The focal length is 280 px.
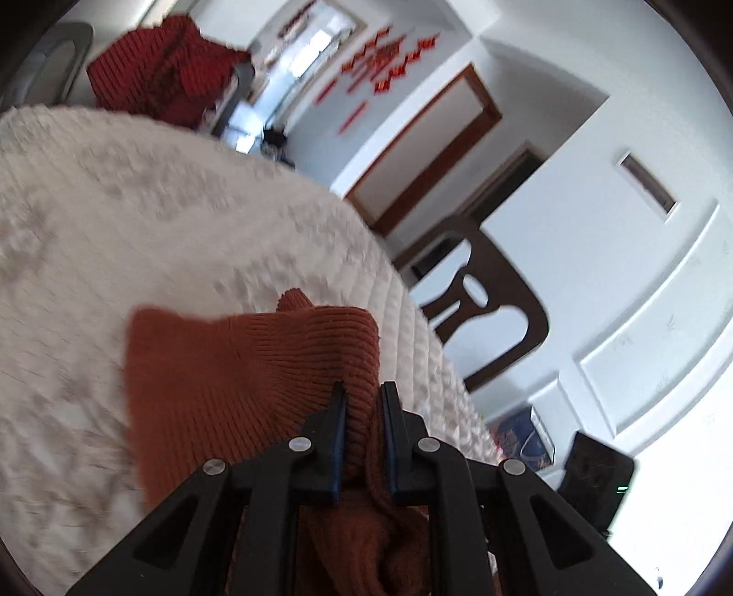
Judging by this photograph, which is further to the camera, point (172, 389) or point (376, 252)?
point (376, 252)

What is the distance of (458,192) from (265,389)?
2.838 m

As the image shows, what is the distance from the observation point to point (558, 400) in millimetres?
1075

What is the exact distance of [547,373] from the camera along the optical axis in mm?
1115

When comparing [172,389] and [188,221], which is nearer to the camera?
[172,389]

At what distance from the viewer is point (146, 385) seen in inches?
4.83

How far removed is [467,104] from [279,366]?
9.536 ft

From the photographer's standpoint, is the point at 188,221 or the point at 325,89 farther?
the point at 325,89

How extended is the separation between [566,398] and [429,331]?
1.134 m

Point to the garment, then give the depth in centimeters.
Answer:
(238, 367), 14.5 centimeters

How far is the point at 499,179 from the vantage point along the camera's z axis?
2.240m

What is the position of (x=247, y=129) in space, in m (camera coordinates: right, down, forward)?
(-1.335, -2.183, 2.590)

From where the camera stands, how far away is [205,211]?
0.846ft

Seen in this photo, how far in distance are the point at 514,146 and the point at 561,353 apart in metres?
2.105

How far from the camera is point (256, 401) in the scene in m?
0.130

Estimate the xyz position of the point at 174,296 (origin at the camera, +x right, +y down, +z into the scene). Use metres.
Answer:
(-0.142, -0.014, 0.180)

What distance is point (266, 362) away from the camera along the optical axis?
0.141m

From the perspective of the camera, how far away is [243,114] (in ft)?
8.554
